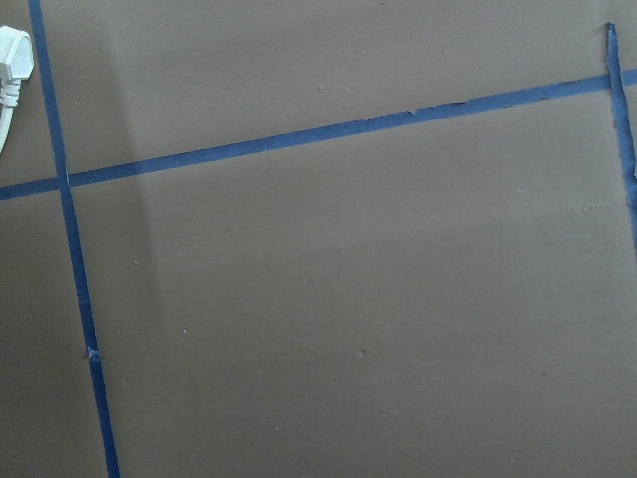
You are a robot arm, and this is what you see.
What is the direct line distance between point column 113, row 24 and point column 320, row 120, in centimeters? Digits only. 17.6
Depth of point column 25, row 25 from the viewer, in centimeters? Digits only. 35.9
How far does point column 558, row 362 lie from the point of view of this shot, in centimeters? Digits only. 32.0
Give me the depth of point column 340, row 30. I need it in centimeters. Digits only. 33.1
Give me the depth of point column 284, row 450. I need it in centimeters. Digits only. 34.4
Looking at this photo, what's the depth of point column 113, row 24, in centimeters? Digits only. 35.1
Range to point column 320, row 120, in centimeters? Digits only. 33.5
